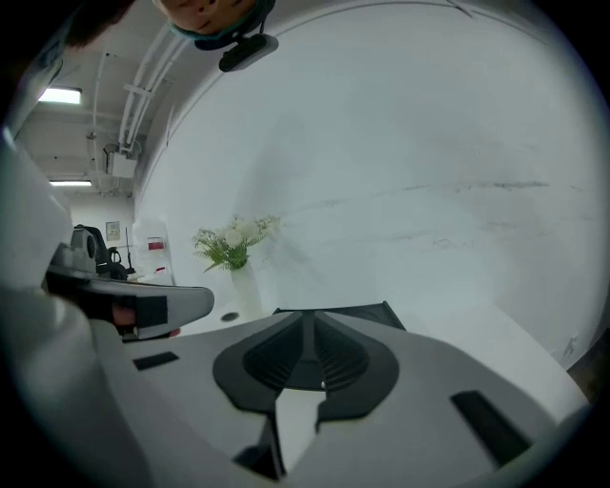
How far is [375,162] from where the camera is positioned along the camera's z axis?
0.28 meters

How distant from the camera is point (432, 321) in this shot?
256 millimetres

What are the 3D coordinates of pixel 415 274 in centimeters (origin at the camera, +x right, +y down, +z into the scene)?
(23.9, 6.8, 27.1)

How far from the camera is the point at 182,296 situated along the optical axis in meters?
0.07

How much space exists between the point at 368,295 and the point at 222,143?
77.0 centimetres

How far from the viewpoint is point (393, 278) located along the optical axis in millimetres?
293

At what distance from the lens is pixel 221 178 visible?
1.643ft

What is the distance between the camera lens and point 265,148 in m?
0.40

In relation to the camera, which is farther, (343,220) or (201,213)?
(201,213)

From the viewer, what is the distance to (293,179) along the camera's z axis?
370 mm

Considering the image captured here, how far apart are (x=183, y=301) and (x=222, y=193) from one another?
1.799 ft

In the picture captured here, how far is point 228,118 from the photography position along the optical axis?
0.47 metres

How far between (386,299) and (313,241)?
9.00 inches

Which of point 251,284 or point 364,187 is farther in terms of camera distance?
point 251,284

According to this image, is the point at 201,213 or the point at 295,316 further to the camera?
the point at 201,213

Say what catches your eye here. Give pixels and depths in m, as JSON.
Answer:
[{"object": "vase", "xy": [238, 267], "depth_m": 0.341}, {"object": "box", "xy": [362, 313], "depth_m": 0.244}]

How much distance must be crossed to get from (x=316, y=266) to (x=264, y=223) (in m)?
0.18

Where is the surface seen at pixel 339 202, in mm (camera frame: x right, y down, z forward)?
(77, -95, 327)
